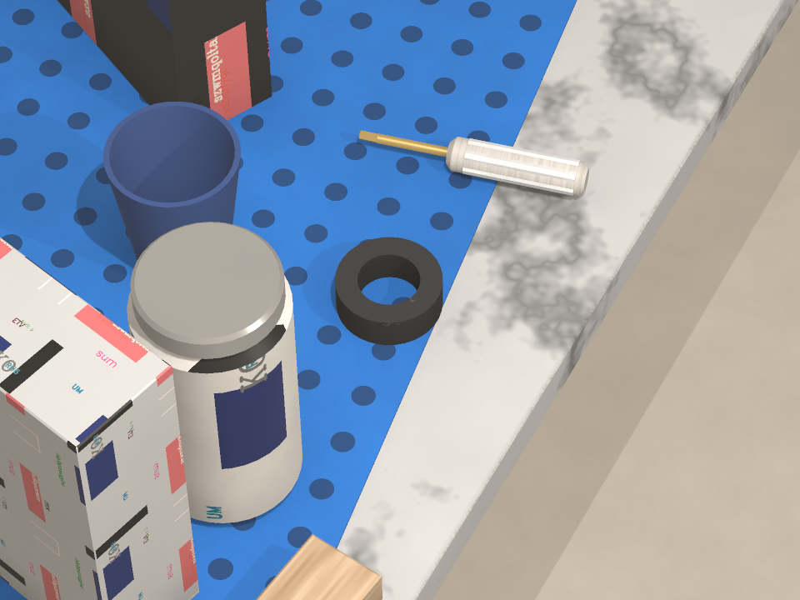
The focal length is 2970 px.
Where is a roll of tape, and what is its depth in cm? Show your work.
Location: (391, 317)
Endpoints: (389, 237), (389, 344)
Size in the image = 344 - 237 = 107 px
Real size ≈ 5.8 cm
Distance = focal length · real size / size in the image = 2970 · 5.8 / 107 = 161.0 cm
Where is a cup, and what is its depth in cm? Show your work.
Location: (172, 169)
Endpoints: (113, 193), (240, 148)
Size in the image = √((240 - 113)² + (193 - 148)²) = 135 px
Real size ≈ 6.7 cm
Distance = focal length · real size / size in the image = 2970 · 6.7 / 135 = 147.4 cm
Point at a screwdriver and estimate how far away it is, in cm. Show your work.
Location: (501, 162)
Endpoints: (359, 134), (587, 180)
Size in the image = √((587 - 359)² + (180 - 134)²) = 233 px
Real size ≈ 12.5 cm
Distance = focal length · real size / size in the image = 2970 · 12.5 / 233 = 159.3 cm
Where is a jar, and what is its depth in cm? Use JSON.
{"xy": [224, 363], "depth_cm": 133.8}
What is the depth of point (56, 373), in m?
1.269
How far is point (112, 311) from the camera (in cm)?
152.3
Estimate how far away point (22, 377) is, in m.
1.268
